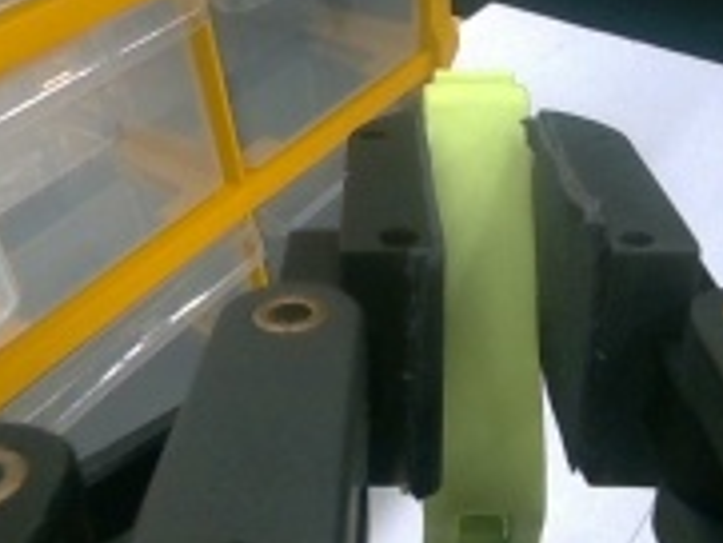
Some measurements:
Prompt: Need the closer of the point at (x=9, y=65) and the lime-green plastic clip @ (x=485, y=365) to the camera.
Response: the lime-green plastic clip @ (x=485, y=365)

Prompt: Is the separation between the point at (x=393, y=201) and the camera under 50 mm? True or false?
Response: false

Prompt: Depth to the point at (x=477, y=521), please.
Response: around 105 mm

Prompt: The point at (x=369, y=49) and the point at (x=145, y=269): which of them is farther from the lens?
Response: the point at (x=369, y=49)

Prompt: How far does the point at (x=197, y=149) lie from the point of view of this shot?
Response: around 309 mm

